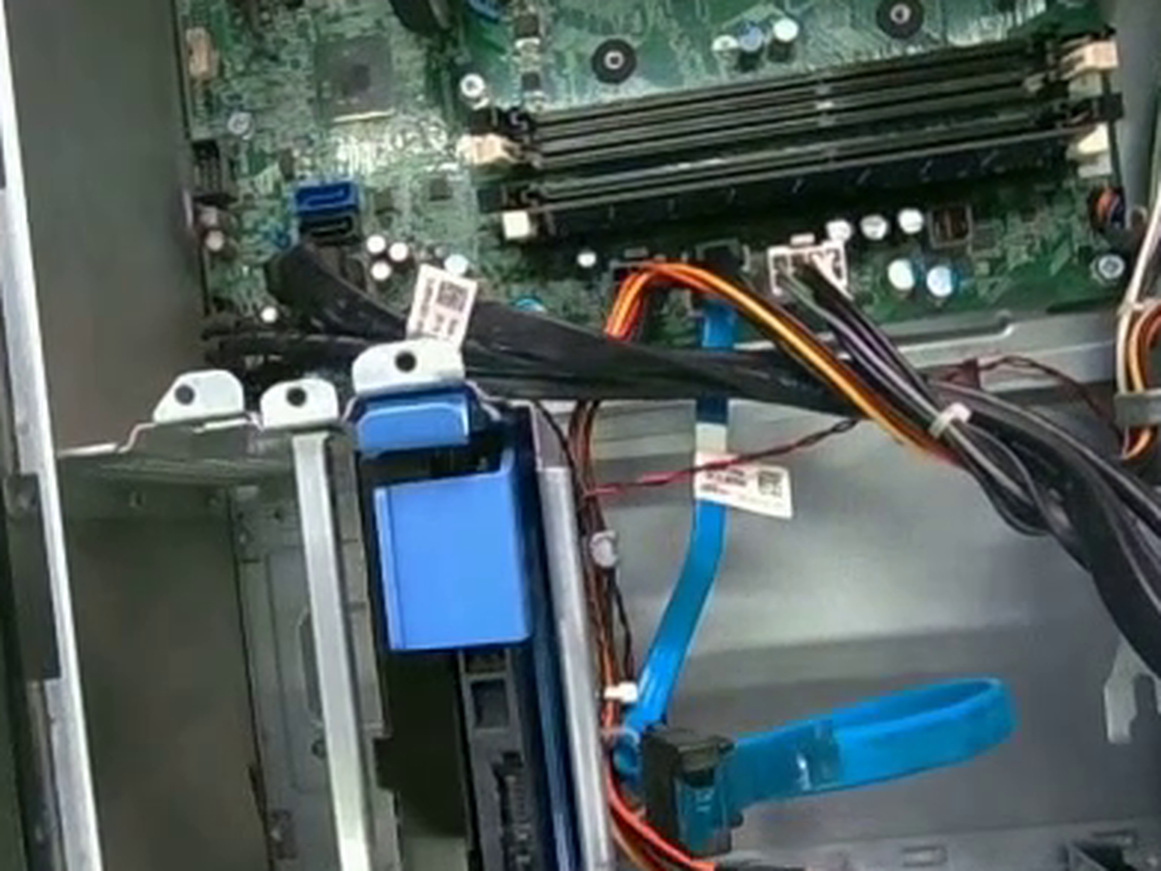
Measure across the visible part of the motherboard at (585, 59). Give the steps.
Real span ≈ 24.3 cm
Endpoints: (185, 59), (1115, 59)
Apparent span = 1115 - 185 = 930 px
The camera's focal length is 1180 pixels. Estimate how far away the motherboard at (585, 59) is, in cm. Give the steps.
Depth = focal length × real span / apparent span = 1180 × 24.3 / 930 = 30.8 cm
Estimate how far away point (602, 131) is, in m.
0.313
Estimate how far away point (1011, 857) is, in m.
0.321
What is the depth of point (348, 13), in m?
0.329
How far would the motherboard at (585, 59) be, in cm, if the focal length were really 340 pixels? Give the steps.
Depth = focal length × real span / apparent span = 340 × 24.3 / 930 = 8.9 cm
